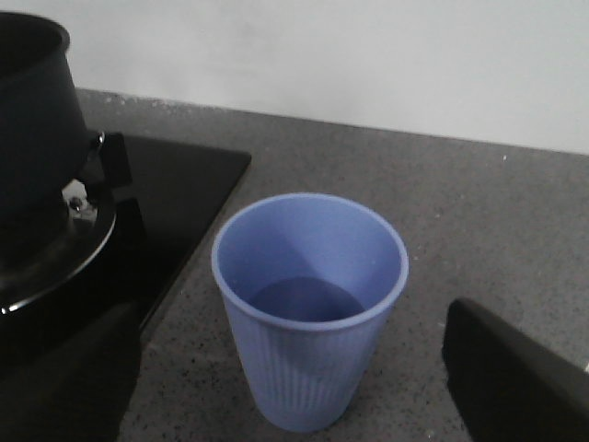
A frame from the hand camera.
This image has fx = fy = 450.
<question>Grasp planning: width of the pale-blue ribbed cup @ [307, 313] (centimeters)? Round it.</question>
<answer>8 cm</answer>
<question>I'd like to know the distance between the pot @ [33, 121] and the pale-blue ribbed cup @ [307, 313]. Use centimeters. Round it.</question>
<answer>18 cm</answer>
